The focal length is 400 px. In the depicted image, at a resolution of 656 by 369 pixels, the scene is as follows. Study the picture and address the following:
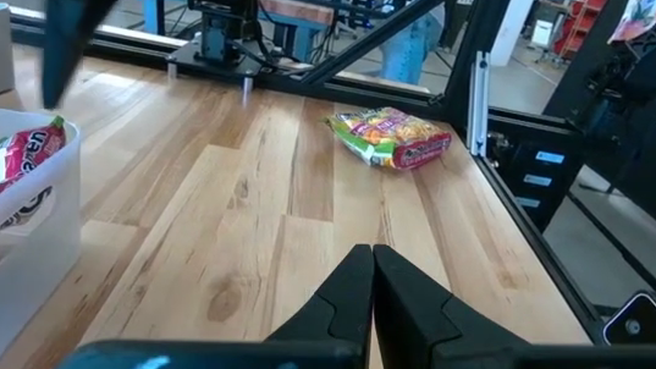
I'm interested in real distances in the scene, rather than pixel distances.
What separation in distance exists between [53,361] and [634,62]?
722 millimetres

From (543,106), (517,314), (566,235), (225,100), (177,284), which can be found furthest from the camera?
(543,106)

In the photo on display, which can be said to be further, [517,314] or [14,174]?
[517,314]

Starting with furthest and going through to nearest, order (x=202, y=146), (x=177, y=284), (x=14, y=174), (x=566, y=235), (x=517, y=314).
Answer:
(x=566, y=235), (x=202, y=146), (x=517, y=314), (x=177, y=284), (x=14, y=174)

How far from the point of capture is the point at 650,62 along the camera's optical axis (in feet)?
1.79

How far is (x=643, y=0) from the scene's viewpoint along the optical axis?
2.73 meters

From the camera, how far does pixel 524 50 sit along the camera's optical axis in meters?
5.01

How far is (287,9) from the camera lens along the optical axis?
1.53 meters

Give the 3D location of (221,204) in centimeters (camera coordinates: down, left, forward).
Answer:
(1.7, 8.7, 32.7)

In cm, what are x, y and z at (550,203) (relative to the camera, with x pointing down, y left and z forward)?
(3.2, -38.2, 66.4)

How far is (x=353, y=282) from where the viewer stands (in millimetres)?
79

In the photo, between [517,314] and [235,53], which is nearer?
[517,314]

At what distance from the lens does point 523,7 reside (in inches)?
192.80

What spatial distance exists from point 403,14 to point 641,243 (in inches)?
99.91

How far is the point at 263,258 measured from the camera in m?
0.28

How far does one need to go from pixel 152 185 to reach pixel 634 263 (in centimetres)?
251.2

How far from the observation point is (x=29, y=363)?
0.621 ft

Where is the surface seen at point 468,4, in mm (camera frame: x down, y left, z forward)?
(-248, -193, 542)

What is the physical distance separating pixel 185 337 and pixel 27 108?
33.6cm

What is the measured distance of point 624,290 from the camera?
184.0 cm

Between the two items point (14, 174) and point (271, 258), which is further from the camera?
point (271, 258)

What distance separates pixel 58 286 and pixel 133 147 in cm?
18.0

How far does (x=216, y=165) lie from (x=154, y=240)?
4.59 inches
